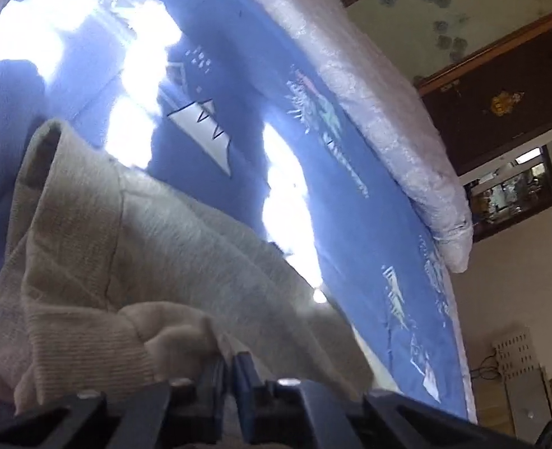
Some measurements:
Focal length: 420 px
Depth-wise, of the point at (33, 24) and the point at (56, 447), the nearer is the point at (56, 447).
The segment joining the point at (94, 40) and the point at (33, 24) has a length of 2.6 inches.
The camera depth at the point at (94, 40) is 13.1 inches.
Measured in 3D, the distance from the point at (334, 147) to the point at (501, 59) is 92.0 inches.
Of the point at (501, 59) and the point at (334, 147), the one sitting further away is the point at (501, 59).
